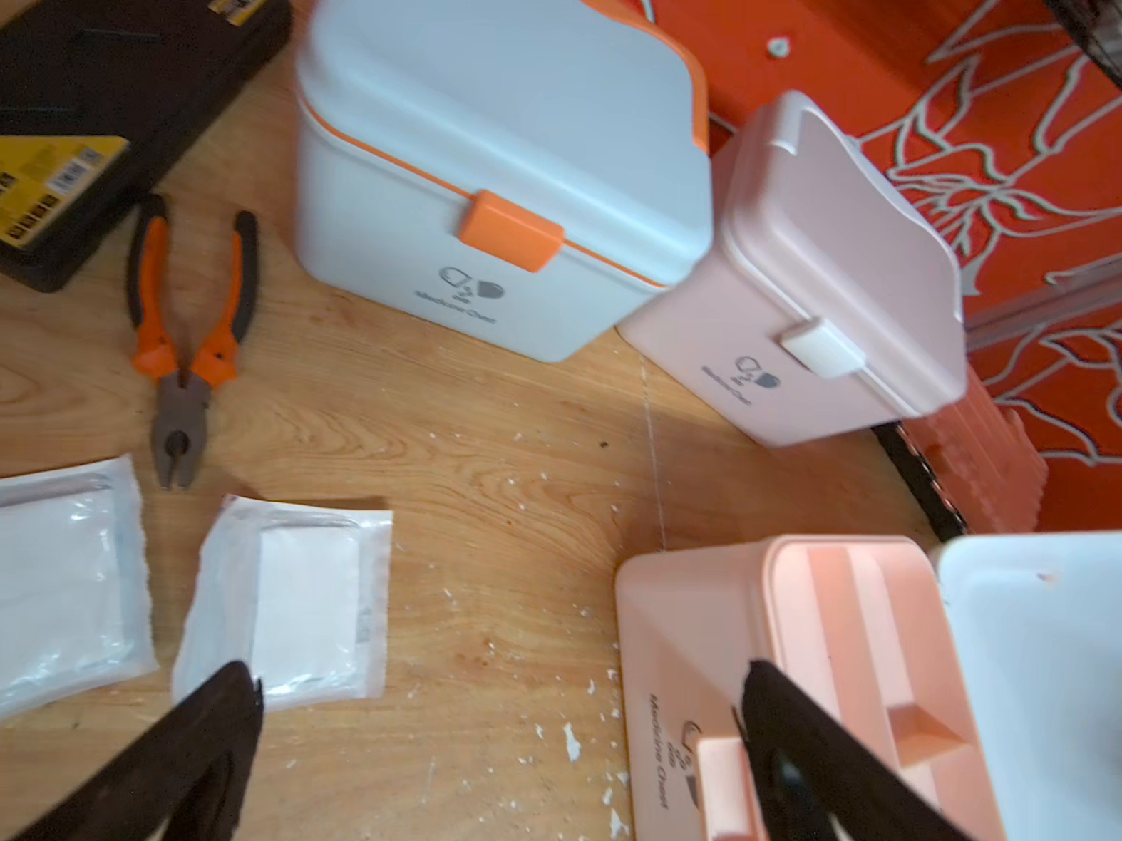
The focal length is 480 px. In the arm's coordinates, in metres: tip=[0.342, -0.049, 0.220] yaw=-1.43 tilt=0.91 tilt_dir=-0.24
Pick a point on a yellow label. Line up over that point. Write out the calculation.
Yellow label: pixel (25, 173)
Spot straight below the gripper: (348, 634)
Error right in the image ≈ -0.182 m
Error up in the image ≈ 0.205 m
Image right, in the arm's axes = (cos(yaw), sin(yaw)) = (cos(-1.43), sin(-1.43)) = (0.140, -0.990)
Image up, in the arm's axes = (-sin(yaw), cos(yaw)) = (0.990, 0.140)
Move = error right * image right + error up * image up = -0.182 * (0.140, -0.990) + 0.205 * (0.990, 0.140) = (0.177, 0.209) m
Target = tip + move = (0.342, -0.049) + (0.177, 0.209) = (0.519, 0.160) m
Length of the move = sqrt(0.177^2 + 0.209^2) = 0.274 m
Lined up before moving (within 0.02 m)? 0.274 >= 0.02, so no
